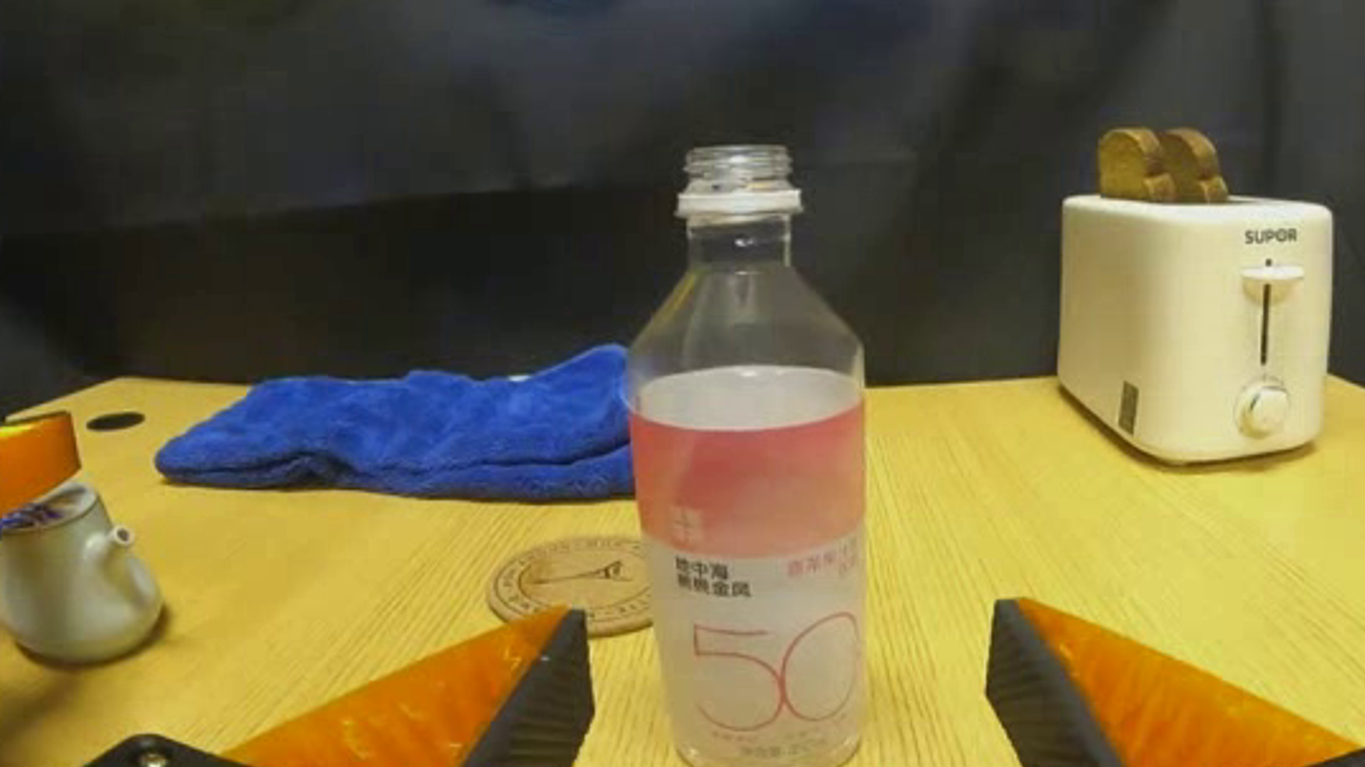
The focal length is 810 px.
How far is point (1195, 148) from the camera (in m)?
0.421
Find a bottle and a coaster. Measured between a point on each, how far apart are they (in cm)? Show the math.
Bottle: at (751, 496), depth ≈ 16.0 cm
Coaster: at (580, 582), depth ≈ 30.4 cm
Difference across the image ≈ 11.9 cm
Depth difference = 30.4 - 16.0 = 14.4 cm
Total distance = √(difference across the image² + depth difference²) = √(11.9² + 14.4²) = 18.7 cm
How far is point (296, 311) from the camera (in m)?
0.621
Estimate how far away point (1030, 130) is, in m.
0.583
